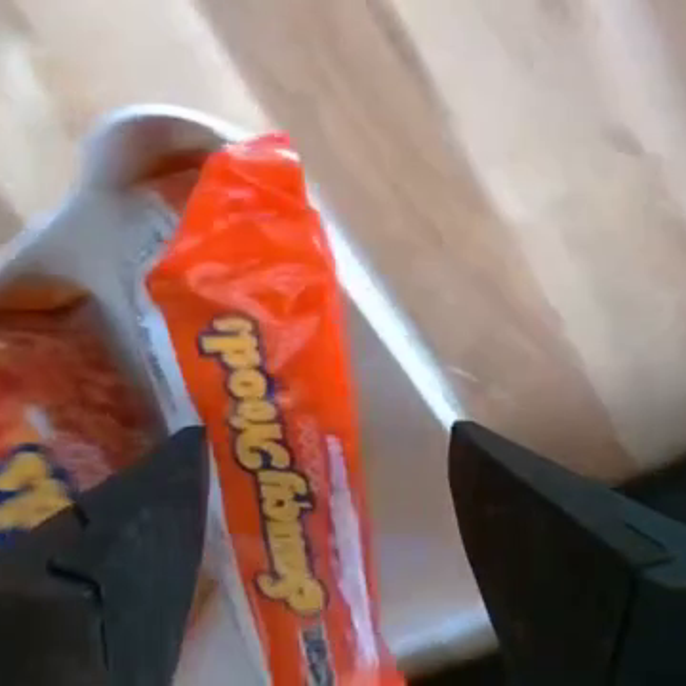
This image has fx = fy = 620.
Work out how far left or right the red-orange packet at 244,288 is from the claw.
Left: 1.4 cm.
